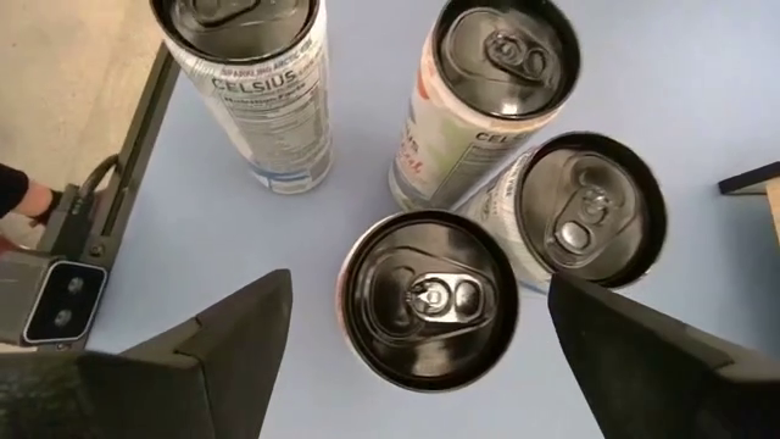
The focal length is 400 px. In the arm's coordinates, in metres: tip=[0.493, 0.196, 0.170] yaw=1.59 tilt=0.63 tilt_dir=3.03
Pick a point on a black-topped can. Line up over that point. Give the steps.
Black-topped can: pixel (428, 300)
Going straight down, the gripper lands at: (424, 291)
Error right in the picture ~ 0.001 m
Error up in the picture ~ -0.003 m
Picture right, in the arm's axes = (cos(yaw), sin(yaw)) = (cos(1.59), sin(1.59)) = (-0.019, 1.000)
Picture up, in the arm's axes = (-sin(yaw), cos(yaw)) = (-1.000, -0.019)
Move = error right * picture right + error up * picture up = 0.001 * (-0.019, 1.000) + (-0.003) * (-1.000, -0.019) = (0.003, 0.001) m
Target = tip + move = (0.493, 0.196) + (0.003, 0.001) = (0.496, 0.197) m
Distance to move = sqrt(0.003**2 + 0.001**2) = 0.003 m
Already lined up (within 0.02 m)? 0.003 < 0.02, so yes
